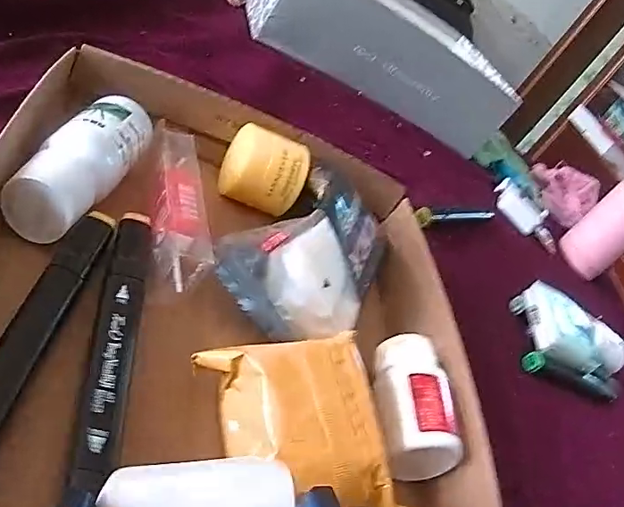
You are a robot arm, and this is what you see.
Prompt: camera distance: the point at (138, 54) less than the point at (356, 449)?
Response: No

Prompt: How far is the point at (553, 328) to the point at (138, 54), in centimeters?
Response: 34.0 centimeters

Prompt: Could you estimate how far the point at (308, 242) is from the camera, in centimeters?
Response: 21.2 centimeters

Prompt: Is the gap between the camera and the point at (485, 162) smaller than 100 centimeters?
Response: Yes

Prompt: What is the depth value of the point at (553, 328), in centimeters?
Response: 36.9 centimeters

